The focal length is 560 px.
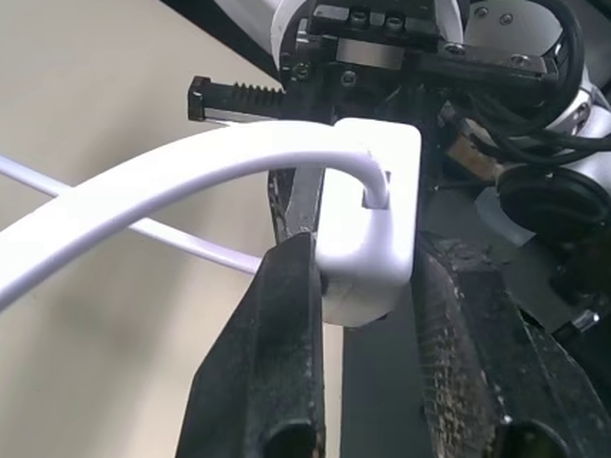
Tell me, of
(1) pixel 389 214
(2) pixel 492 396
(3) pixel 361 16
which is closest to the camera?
(2) pixel 492 396

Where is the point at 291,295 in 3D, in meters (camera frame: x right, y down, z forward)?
(-0.002, 0.009, 0.076)

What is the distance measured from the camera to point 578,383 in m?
0.065

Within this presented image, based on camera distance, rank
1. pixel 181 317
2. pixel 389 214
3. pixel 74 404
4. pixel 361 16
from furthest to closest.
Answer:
pixel 181 317 > pixel 74 404 > pixel 361 16 > pixel 389 214

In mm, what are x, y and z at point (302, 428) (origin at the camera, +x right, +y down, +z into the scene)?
(0, 21, 60)

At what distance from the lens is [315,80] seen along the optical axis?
6.34 inches

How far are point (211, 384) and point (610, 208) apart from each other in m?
0.321

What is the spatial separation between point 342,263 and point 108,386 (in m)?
0.164

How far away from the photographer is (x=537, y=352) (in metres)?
0.067

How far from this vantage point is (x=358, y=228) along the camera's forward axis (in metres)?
0.090

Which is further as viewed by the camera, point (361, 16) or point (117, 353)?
point (117, 353)

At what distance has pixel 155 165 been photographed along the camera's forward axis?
6.1 centimetres

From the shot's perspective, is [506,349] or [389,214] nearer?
[506,349]

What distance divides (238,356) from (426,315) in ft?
0.103

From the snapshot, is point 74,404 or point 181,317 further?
point 181,317

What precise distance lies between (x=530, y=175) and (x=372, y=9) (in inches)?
8.25

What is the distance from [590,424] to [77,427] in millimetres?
186

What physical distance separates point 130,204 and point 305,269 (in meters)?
0.029

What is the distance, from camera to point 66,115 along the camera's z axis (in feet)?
1.051

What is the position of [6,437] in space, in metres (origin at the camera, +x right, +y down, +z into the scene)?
(-0.096, 0.067, 0.184)

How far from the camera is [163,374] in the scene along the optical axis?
0.783ft

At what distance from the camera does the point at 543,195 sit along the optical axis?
1.086ft

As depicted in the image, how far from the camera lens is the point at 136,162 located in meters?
0.061
